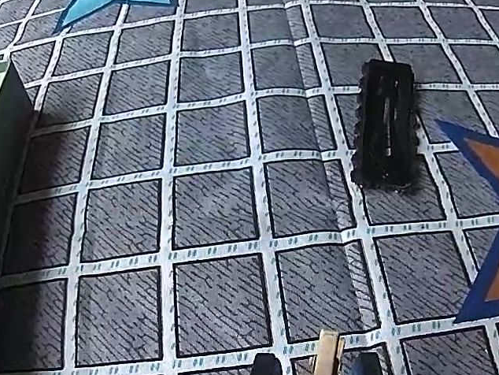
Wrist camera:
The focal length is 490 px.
Would the black hair clip have to move rightward in the picture to reach its centre? Answer: no
A person stands in front of the camera, facing it. Which of their hands, left or right, is nearer to the black hair clip? Answer: left
